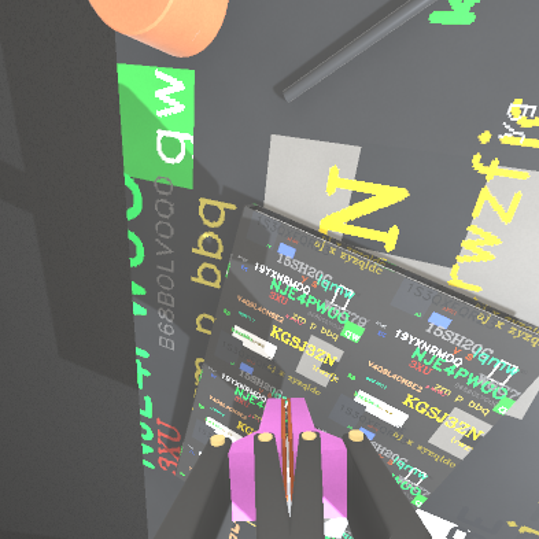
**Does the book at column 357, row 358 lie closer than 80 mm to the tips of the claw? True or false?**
true

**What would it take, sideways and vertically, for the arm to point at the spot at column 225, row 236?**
27 mm left, 80 mm up

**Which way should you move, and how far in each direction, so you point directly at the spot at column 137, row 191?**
70 mm left, 102 mm up

